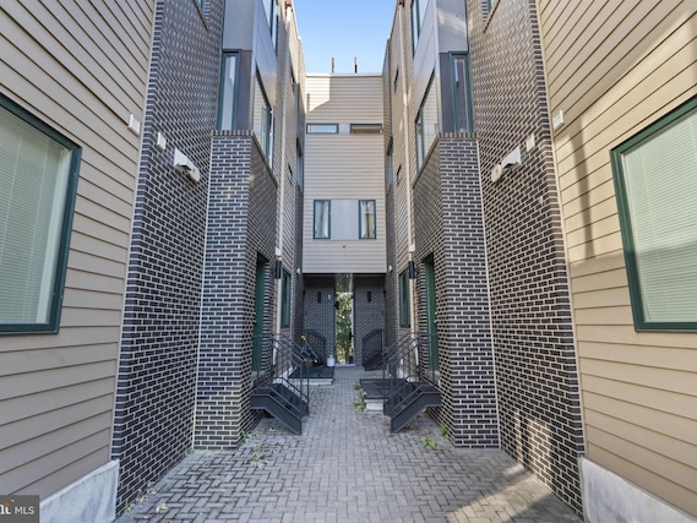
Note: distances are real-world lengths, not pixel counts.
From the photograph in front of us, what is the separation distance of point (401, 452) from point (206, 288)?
3.30 metres

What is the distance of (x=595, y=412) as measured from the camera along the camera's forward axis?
121 inches

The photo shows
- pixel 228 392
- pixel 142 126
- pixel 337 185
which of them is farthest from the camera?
pixel 337 185

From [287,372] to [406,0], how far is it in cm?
927

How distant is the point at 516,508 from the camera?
3.26 metres

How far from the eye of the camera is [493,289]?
512 centimetres

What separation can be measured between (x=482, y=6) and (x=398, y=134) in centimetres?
459

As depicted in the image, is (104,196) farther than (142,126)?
No

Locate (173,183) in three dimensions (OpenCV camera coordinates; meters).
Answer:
(-1.99, -0.89, 4.22)

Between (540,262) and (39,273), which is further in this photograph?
(540,262)

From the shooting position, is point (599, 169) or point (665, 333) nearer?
point (665, 333)

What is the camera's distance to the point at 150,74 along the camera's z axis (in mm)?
3857

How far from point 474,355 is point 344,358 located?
9.16 meters

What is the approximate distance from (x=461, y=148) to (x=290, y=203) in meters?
5.63

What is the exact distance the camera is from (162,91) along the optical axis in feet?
13.1

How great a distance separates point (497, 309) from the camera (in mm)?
4964

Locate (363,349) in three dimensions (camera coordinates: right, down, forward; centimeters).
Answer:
(51, 310, 1311)

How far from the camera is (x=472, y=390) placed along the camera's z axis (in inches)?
195

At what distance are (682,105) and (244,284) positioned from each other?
4666 millimetres

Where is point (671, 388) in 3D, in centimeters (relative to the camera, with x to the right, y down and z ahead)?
(204, 80, 237)

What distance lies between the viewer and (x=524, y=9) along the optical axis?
13.8ft

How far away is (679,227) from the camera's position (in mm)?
2402

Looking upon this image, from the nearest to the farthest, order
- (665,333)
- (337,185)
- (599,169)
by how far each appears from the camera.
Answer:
1. (665,333)
2. (599,169)
3. (337,185)
